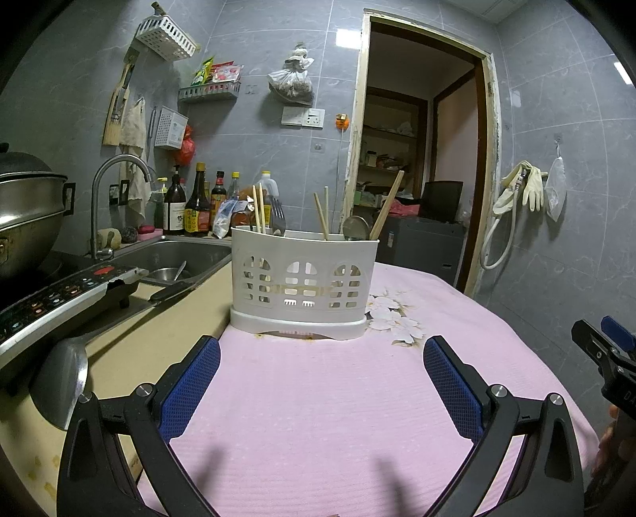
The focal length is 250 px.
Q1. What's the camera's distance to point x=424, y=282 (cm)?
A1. It's 57.4cm away.

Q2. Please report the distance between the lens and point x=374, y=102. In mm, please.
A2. Close to 1941mm.

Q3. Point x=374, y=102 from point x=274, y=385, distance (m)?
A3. Approximately 2.510m.

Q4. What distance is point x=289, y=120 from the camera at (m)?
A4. Maybe 0.851m.

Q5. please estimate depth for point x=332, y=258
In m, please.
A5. Estimated at 0.276m.

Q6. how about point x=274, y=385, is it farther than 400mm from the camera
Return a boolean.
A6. false

